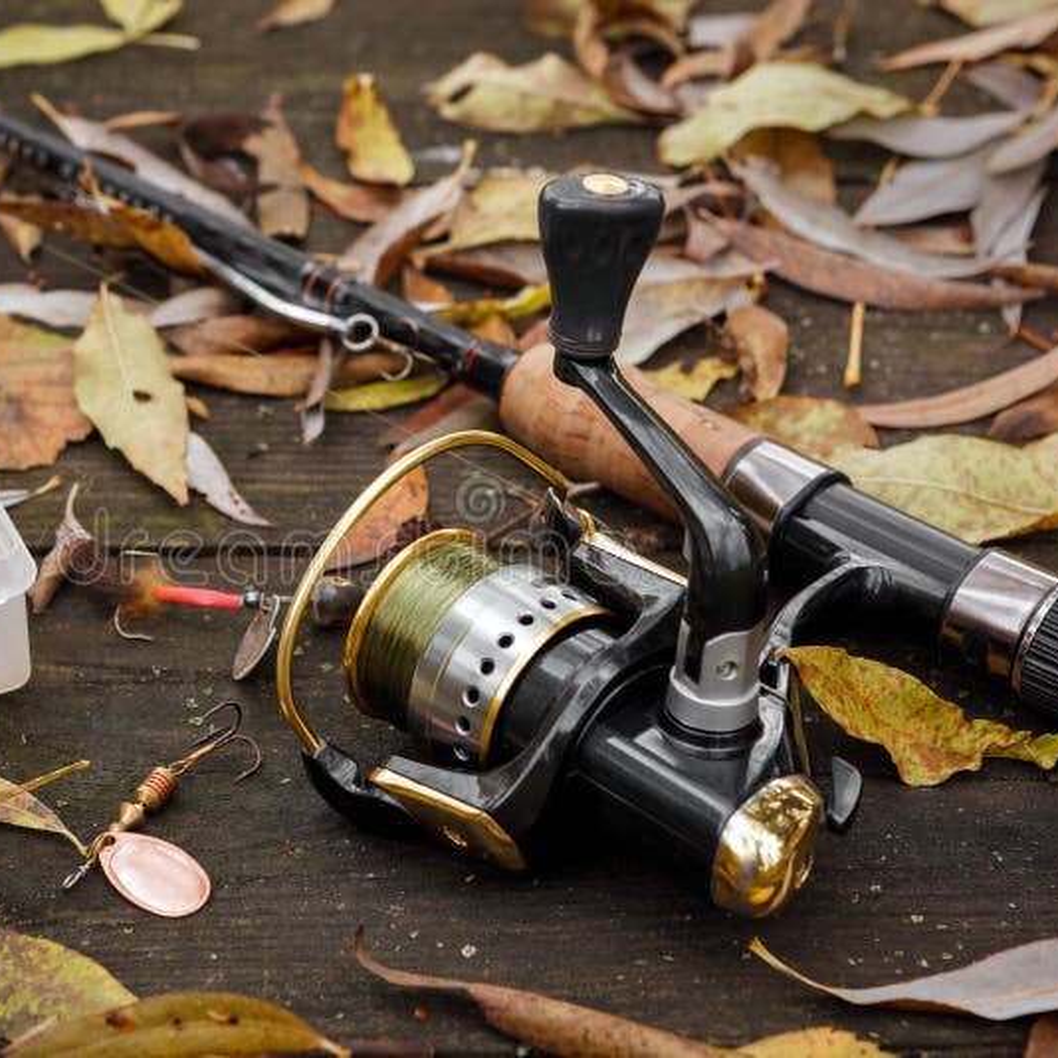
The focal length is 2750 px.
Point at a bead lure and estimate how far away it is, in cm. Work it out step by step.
Position in the image: (151, 854)
Edge pixels: (125, 898), (232, 702)
Size in the image = √((232 − 125)² + (898 − 702)²) = 223 px
Physical size ≈ 4.4 cm
Depth = focal length × physical size / size in the image = 2750 × 4.4 / 223 = 54.3 cm
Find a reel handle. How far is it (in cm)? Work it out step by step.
Position in the image: (710, 514)
Edge pixels: (571, 177), (745, 728)
Size in the image = √((745 − 571)² + (728 − 177)²) = 578 px
Physical size ≈ 10.2 cm
Depth = focal length × physical size / size in the image = 2750 × 10.2 / 578 = 48.5 cm
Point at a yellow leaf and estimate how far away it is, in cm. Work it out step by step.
Position in the image: (916, 718)
Edge pixels: (781, 654), (1055, 765)
Size in the image = √((1055 − 781)² + (765 − 654)²) = 296 px
Physical size ≈ 5.9 cm
Depth = focal length × physical size / size in the image = 2750 × 5.9 / 296 = 54.8 cm
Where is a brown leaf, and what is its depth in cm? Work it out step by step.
Position in the image: (854, 274)
Edge pixels: (708, 218), (1029, 298)
Size in the image = √((1029 − 708)² + (298 − 218)²) = 331 px
Physical size ≈ 8.5 cm
Depth = focal length × physical size / size in the image = 2750 × 8.5 / 331 = 70.6 cm
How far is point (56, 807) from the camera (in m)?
0.55
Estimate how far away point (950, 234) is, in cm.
72.2
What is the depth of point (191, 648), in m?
0.59
